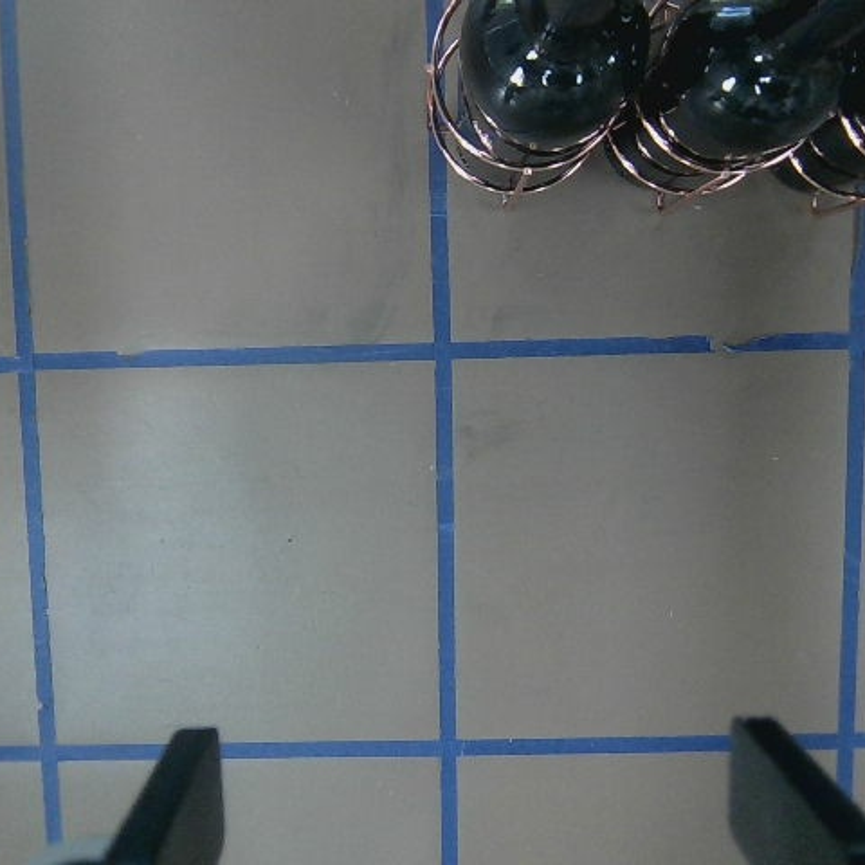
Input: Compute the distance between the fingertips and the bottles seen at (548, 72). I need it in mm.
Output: 232
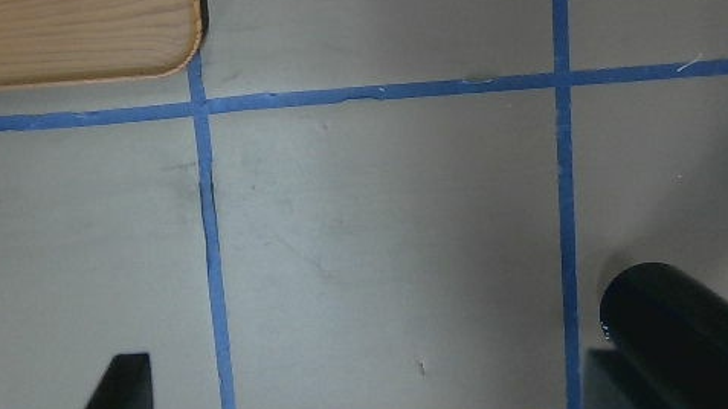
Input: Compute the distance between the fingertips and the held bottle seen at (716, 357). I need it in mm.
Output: 261
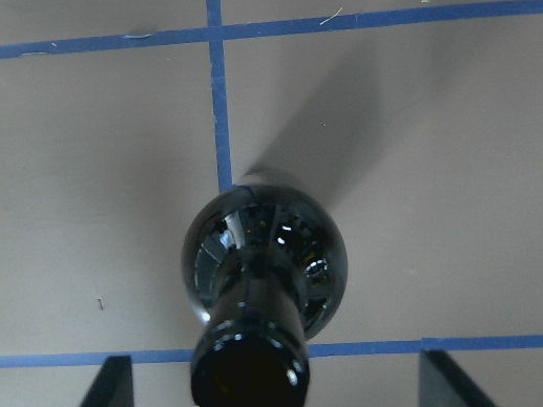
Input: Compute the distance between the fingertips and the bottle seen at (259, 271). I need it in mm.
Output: 31
